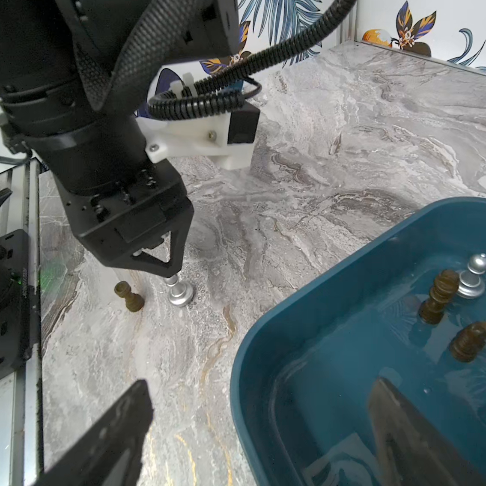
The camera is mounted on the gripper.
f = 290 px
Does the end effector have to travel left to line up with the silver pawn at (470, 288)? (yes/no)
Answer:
No
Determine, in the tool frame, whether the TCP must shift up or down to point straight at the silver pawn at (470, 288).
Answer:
Down
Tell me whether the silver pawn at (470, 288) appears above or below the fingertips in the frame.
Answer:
Above
